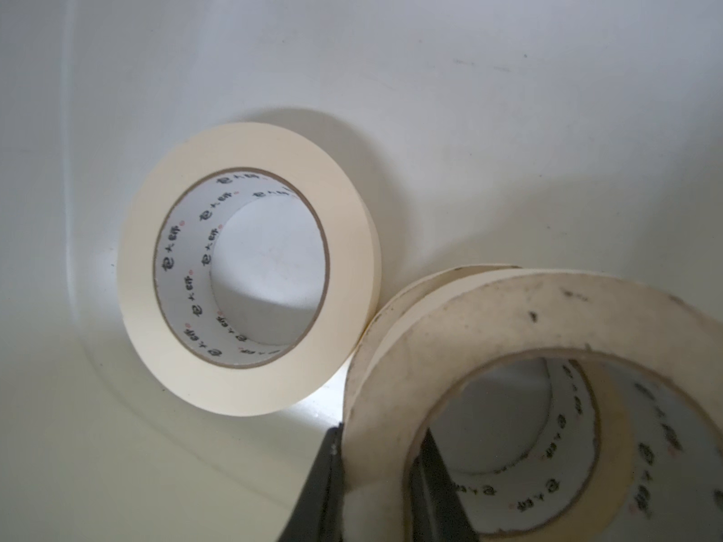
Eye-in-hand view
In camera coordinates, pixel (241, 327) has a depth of 17cm.
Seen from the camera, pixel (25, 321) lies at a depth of 15cm.
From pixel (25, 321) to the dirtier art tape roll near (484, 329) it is 20cm.
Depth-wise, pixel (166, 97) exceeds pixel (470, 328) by 10cm.
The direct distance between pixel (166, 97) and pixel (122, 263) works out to 9cm.
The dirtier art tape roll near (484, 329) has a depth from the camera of 7cm.
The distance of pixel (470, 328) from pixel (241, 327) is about 13cm.
